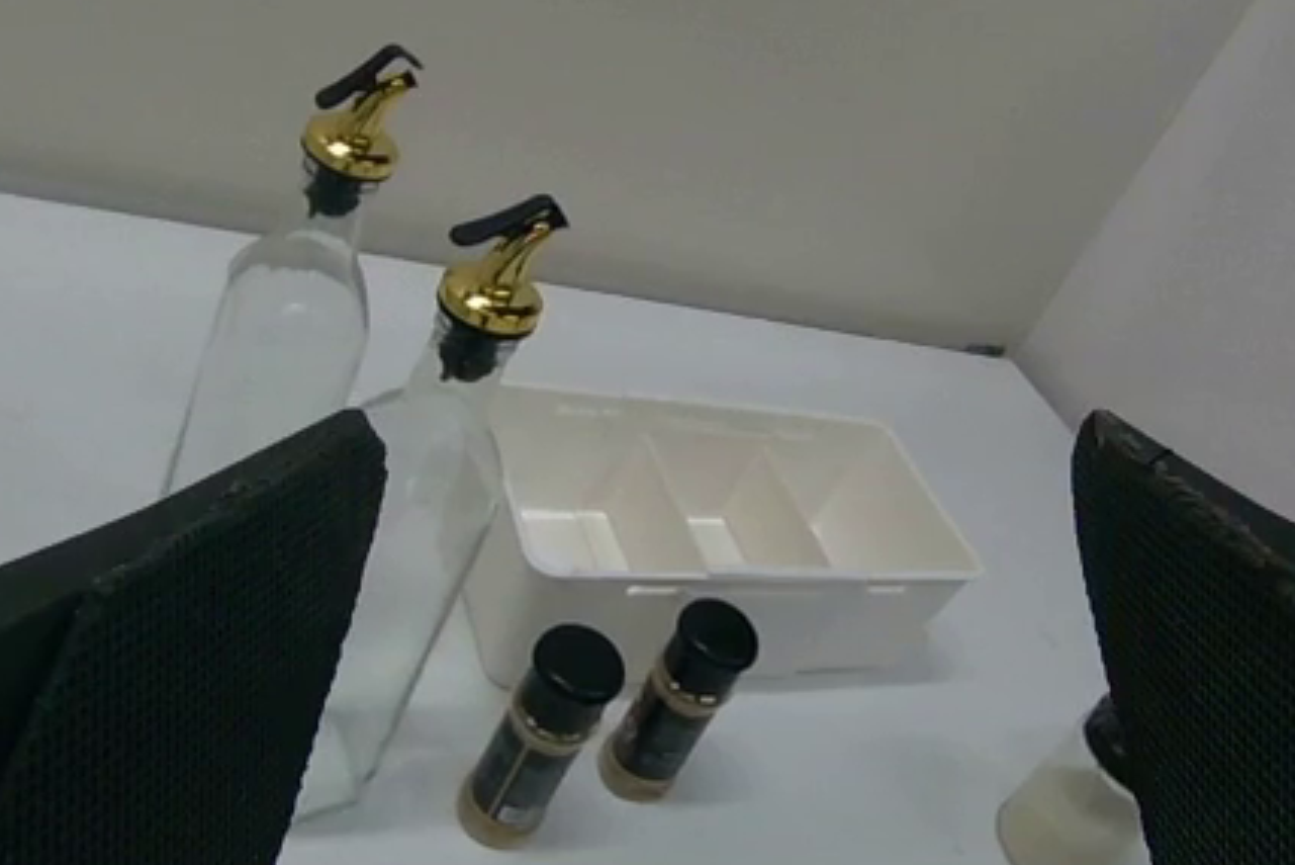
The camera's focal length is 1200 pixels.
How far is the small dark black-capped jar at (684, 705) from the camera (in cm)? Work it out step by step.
Actual span ≈ 3.3 cm
Opposite edges: (644, 682), (707, 719)
Apparent span = sqrt((707 - 644)^2 + (719 - 682)^2) = 73 px
Distance from the camera = focal length * actual span / apparent span = 1200 * 3.3 / 73 = 54.2 cm
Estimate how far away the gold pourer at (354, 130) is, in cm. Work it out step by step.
Actual span ≈ 4.4 cm
Opposite edges: (343, 178), (371, 60)
Apparent span = sqrt((371 - 343)^2 + (178 - 60)^2) = 121 px
Distance from the camera = focal length * actual span / apparent span = 1200 * 4.4 / 121 = 43.6 cm
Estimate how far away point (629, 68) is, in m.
0.876
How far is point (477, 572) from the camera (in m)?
0.607
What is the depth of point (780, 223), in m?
1.029
